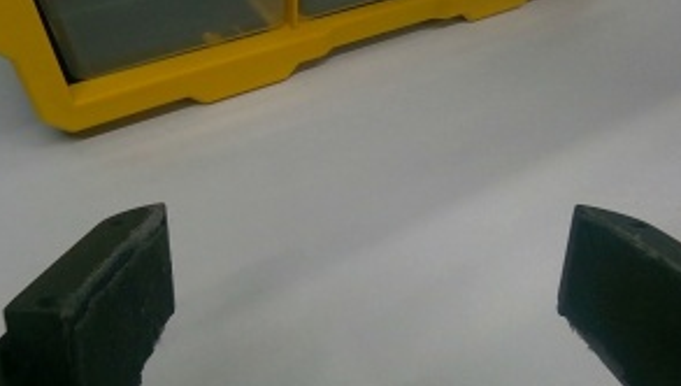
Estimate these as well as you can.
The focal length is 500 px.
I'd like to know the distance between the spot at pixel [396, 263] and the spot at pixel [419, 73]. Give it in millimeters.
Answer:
approx. 139 mm
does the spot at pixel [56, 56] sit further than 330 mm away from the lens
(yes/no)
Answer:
no
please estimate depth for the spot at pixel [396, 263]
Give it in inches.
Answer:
approx. 8.3 in
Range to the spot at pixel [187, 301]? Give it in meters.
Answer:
approx. 0.192 m
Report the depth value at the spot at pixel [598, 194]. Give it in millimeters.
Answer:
approx. 248 mm
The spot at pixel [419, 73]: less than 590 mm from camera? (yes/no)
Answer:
yes
